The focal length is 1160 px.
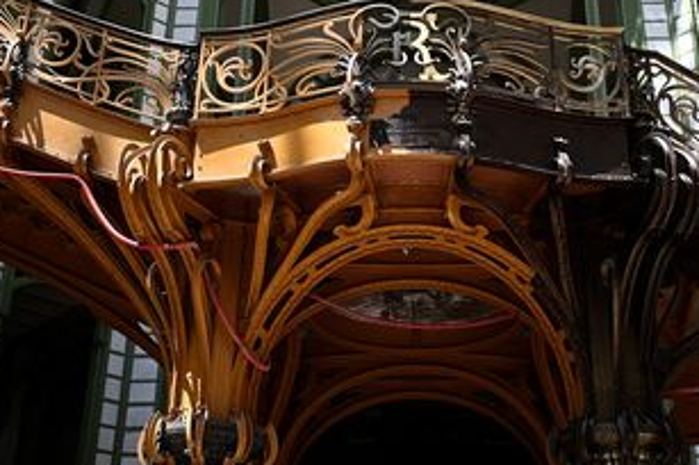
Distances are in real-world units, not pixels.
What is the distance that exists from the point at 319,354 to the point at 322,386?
0.33 m

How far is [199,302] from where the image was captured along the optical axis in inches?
287

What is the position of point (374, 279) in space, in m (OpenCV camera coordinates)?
(0.19, 0.34, 8.51)

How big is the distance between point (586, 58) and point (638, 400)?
2.19 metres

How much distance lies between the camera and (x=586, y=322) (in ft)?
23.3

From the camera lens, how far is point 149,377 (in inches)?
453

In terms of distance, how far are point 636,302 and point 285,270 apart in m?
2.16

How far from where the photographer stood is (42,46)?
762 cm

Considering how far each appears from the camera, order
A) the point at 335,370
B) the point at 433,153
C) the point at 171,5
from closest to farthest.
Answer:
the point at 433,153 < the point at 335,370 < the point at 171,5

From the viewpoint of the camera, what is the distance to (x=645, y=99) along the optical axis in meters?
7.30

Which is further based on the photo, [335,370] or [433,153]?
[335,370]

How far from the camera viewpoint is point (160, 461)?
23.2 feet

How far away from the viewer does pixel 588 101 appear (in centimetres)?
739

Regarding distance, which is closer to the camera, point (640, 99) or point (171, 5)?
point (640, 99)

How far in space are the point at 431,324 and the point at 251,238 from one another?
2432mm

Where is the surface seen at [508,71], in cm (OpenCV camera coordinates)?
(102, -102, 731)

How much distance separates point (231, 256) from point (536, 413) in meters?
3.78

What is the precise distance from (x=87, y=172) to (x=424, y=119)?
2.13 metres

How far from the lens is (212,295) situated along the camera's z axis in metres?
7.23

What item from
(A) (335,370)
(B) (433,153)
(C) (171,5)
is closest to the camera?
(B) (433,153)

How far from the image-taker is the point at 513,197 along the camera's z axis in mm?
7119

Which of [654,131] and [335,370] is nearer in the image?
[654,131]

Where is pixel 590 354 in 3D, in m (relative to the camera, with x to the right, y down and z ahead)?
(1.46, 0.73, 7.02)
